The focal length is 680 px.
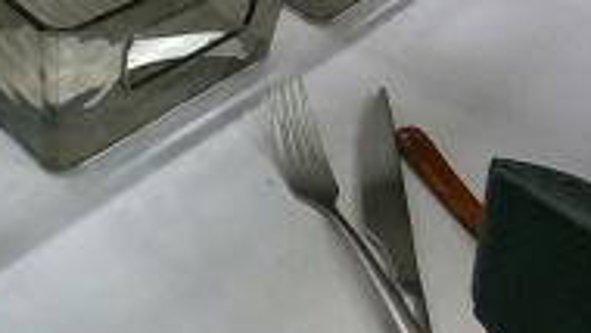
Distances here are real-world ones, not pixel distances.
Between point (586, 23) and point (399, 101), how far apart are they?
0.178 m

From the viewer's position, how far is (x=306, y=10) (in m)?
0.404

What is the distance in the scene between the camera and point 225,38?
321mm

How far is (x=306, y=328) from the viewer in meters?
0.262

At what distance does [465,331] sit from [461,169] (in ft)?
0.300

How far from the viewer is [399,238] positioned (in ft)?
0.983

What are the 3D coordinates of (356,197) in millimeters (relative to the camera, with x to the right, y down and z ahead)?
(26, 14, 314)

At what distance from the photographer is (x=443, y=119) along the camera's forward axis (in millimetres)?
368

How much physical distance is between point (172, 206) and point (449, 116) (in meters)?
0.163

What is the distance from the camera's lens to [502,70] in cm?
41.4

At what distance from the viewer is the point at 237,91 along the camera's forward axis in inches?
13.62

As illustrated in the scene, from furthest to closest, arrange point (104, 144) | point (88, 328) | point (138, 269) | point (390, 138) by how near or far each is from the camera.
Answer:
1. point (390, 138)
2. point (104, 144)
3. point (138, 269)
4. point (88, 328)

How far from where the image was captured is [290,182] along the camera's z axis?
310 millimetres

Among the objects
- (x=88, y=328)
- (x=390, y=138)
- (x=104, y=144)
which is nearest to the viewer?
(x=88, y=328)

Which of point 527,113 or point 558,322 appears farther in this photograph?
point 527,113

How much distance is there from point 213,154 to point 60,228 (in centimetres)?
8.1

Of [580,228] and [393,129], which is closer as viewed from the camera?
[580,228]

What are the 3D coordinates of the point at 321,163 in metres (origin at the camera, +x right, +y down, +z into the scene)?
(0.011, -0.002, 0.322)

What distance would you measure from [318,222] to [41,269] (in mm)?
119

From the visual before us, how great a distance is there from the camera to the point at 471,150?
357 mm

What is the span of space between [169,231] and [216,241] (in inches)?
0.77

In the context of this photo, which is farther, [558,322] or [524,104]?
[524,104]

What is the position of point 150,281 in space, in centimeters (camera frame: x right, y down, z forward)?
(-5.6, 4.5, 25.8)
